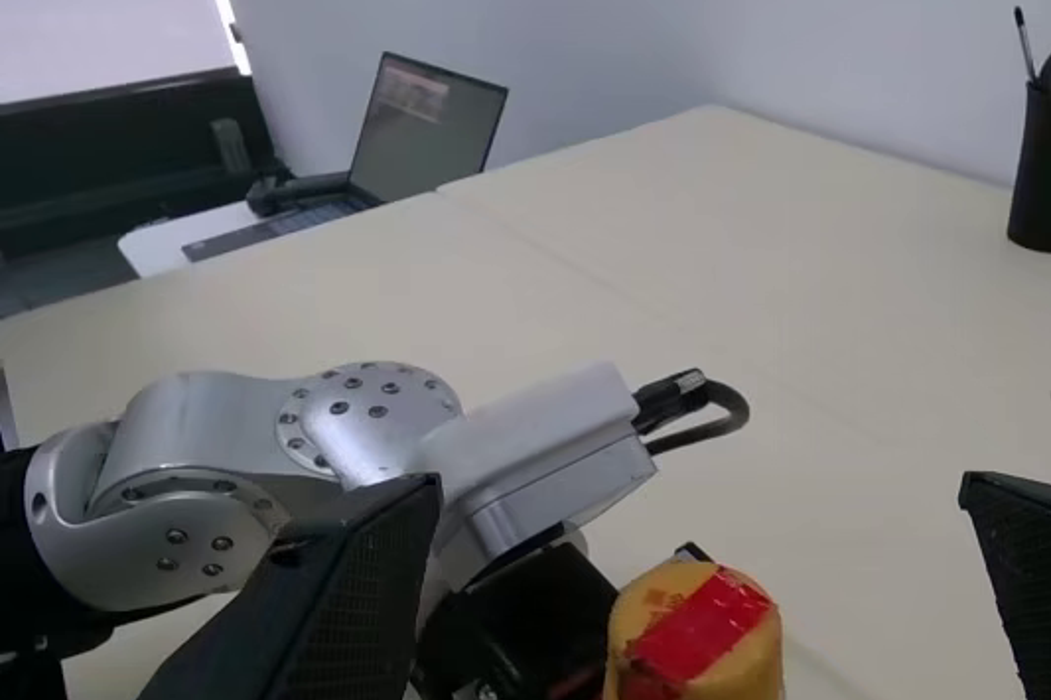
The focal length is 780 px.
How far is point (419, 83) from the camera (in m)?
1.22
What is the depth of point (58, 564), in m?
0.21
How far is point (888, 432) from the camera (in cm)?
42.1
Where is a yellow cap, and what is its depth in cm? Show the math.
Position in the image: (695, 673)
Opposite edges: (608, 664), (781, 664)
Apparent size = 781 - 608 = 173 px
True size: about 2.9 cm
Distance = focal length * true size / apparent size = 780 * 2.9 / 173 = 13.1 cm
